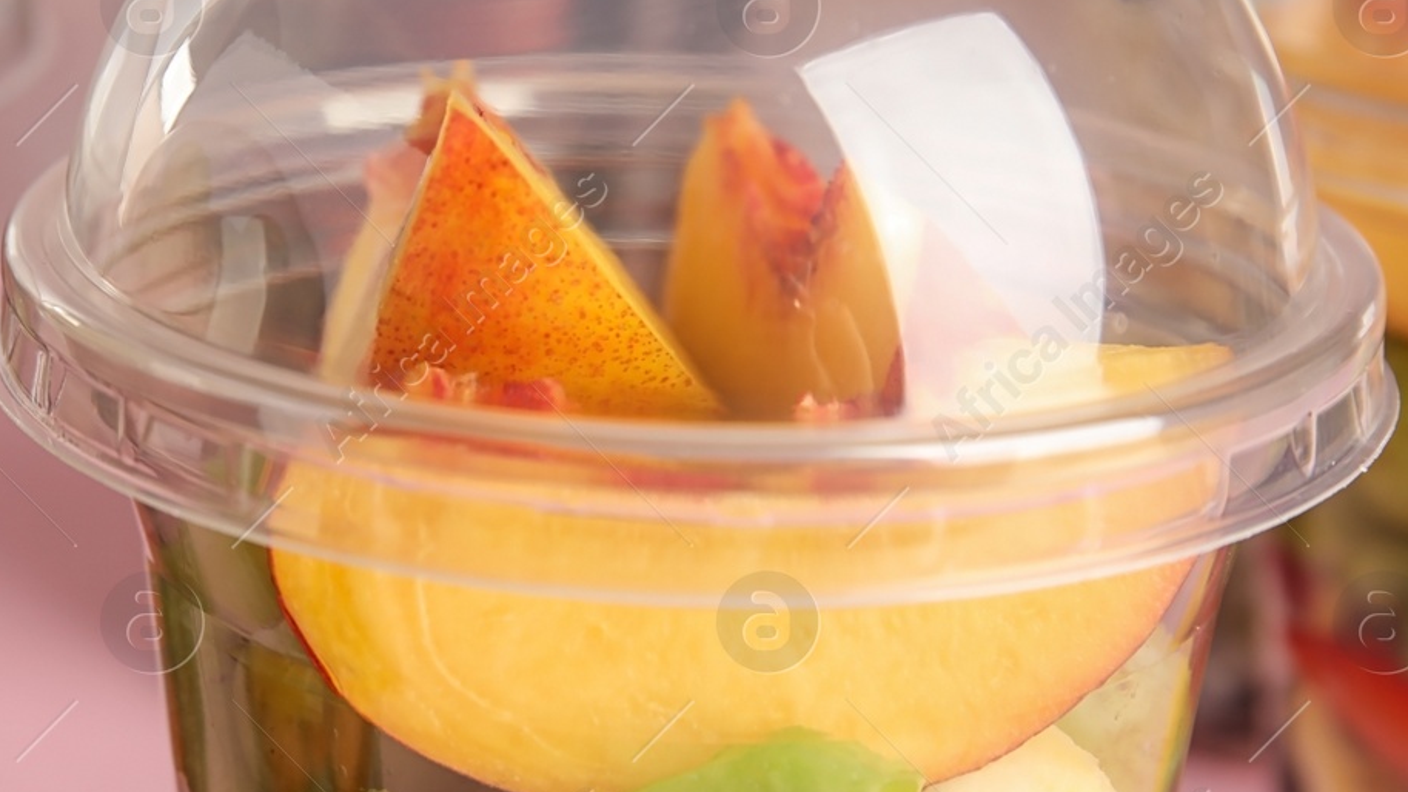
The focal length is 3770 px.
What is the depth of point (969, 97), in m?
0.277
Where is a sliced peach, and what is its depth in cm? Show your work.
Position in the image: (681, 647)
Edges: (282, 603), (1154, 626)
Span in pixels = √((1154 − 282)² + (626 − 603)²) = 872 px
Real span ≈ 6.0 cm
Distance from the camera = focal length × real span ÷ span in pixels = 3770 × 6.0 ÷ 872 = 25.9 cm
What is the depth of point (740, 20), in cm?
29.1
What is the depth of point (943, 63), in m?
0.278
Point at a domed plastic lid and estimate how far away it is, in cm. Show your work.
Position in the image: (698, 176)
Edges: (37, 187), (1359, 245)
Span in pixels = √((1359 − 37)² + (245 − 187)²) = 1323 px
Real span ≈ 10.0 cm
Distance from the camera = focal length × real span ÷ span in pixels = 3770 × 10.0 ÷ 1323 = 28.5 cm
